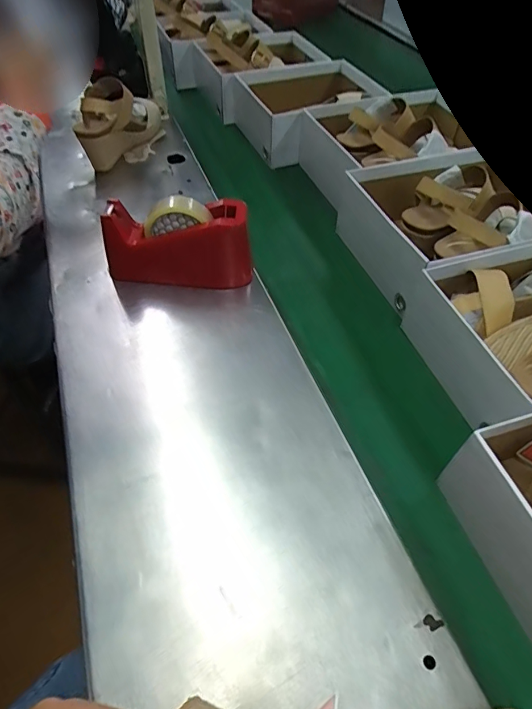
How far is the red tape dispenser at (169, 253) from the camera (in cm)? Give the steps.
Opposite edges: (103, 245), (249, 244)
Physical size ≈ 20.9 cm
Size in the image = √((249 − 103)² + (245 − 244)²) = 146 px
Focal length ≈ 450 px
Distance = focal length × physical size ÷ size in the image = 450 × 20.9 ÷ 146 = 64.4 cm
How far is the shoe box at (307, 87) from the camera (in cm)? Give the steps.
Opposite edges: (245, 138), (346, 61)
Physical size ≈ 27.7 cm
Size in the image = √((346 − 245)² + (138 − 61)²) = 127 px
Distance = focal length × physical size ÷ size in the image = 450 × 27.7 ÷ 127 = 98.1 cm
